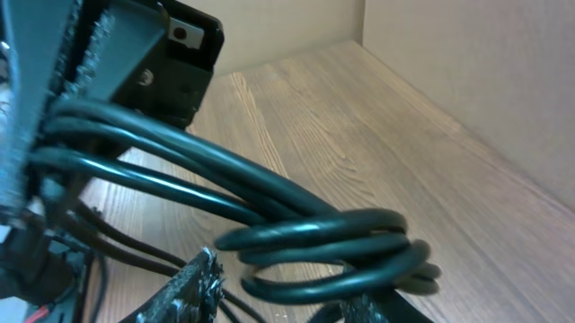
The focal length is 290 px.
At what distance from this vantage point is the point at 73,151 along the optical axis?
0.077m

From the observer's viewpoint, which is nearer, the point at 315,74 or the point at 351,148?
the point at 351,148

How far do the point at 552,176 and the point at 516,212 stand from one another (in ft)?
0.276

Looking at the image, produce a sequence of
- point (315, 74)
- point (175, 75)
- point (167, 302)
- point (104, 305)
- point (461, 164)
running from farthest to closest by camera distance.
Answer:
1. point (315, 74)
2. point (461, 164)
3. point (104, 305)
4. point (175, 75)
5. point (167, 302)

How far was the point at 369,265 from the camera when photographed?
0.075 metres

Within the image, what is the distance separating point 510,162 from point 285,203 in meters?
0.599

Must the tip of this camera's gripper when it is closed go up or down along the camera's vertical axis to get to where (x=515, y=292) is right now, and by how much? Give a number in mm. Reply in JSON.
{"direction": "down", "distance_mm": 136}

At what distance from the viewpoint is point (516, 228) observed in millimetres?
431

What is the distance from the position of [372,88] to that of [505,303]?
522 mm

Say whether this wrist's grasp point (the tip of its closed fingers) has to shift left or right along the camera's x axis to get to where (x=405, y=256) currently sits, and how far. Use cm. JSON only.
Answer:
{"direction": "right", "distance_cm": 3.2}

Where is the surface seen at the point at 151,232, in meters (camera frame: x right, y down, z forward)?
(-0.236, 0.129, 0.513)

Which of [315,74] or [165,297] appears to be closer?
[165,297]

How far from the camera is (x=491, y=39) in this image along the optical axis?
48.8cm

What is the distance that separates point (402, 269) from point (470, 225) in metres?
0.454

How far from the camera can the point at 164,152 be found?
2.80 inches

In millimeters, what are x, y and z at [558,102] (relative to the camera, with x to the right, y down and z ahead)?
(396, -83, 419)

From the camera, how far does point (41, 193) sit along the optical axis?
0.241 ft

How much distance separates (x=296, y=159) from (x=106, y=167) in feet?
1.711

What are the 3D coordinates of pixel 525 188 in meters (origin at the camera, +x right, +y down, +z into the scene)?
(0.394, 0.048, 0.475)

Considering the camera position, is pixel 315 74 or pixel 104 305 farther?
pixel 315 74

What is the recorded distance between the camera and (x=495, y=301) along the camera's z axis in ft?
1.207

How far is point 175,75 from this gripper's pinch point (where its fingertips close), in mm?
111

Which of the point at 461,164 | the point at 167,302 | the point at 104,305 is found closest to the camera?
the point at 167,302

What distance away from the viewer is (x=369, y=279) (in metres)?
0.072

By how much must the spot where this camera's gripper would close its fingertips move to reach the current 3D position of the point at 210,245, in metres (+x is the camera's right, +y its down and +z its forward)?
(-0.122, 0.106, 0.384)

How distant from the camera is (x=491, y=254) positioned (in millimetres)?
409

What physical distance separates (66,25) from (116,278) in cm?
47.8
